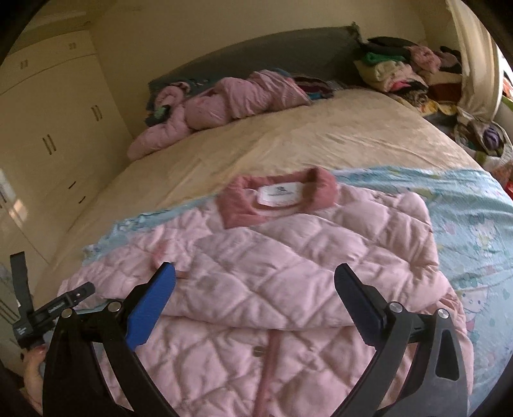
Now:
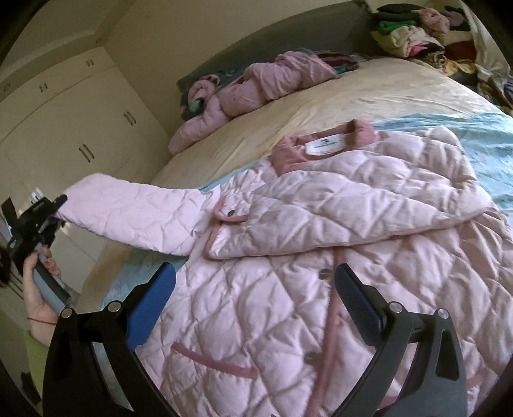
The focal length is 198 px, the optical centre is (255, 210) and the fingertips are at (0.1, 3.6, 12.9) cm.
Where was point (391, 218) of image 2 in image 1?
[333, 310]
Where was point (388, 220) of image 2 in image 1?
[328, 313]
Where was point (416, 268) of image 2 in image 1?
[349, 360]
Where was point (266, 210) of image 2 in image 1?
[205, 273]
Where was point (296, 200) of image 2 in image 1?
[235, 270]
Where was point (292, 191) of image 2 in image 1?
[233, 258]
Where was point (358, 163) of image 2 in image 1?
[310, 234]
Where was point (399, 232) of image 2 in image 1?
[339, 325]
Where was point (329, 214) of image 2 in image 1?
[268, 296]
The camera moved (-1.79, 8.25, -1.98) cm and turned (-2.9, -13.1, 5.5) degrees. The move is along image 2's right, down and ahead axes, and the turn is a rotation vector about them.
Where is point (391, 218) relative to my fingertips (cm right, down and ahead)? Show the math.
Match in image 1: (333, 310)
Lens distortion: too large to triangulate
Depth ~ 18.7 cm
Right of the camera ~ 15.5 cm
Down from the camera ~ 0.9 cm
From the fingertips = (right, down, depth) - fingertips = (15.5, 0.9, 18.7) - (0.1, 3.6, 12.9) = (15.4, -2.7, 5.8) cm
Would closing now pinch that exact spot? no
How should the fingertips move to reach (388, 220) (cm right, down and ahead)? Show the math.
Match in image 1: (328, 313)
Lens distortion: too large to triangulate
Depth ~ 18.7 cm
Right of the camera ~ 15.0 cm
Down from the camera ~ 1.2 cm
From the fingertips = (right, down, depth) - fingertips = (15.0, 1.2, 18.7) - (0.1, 3.6, 12.9) = (14.9, -2.4, 5.8) cm
Would closing now pinch that exact spot? no
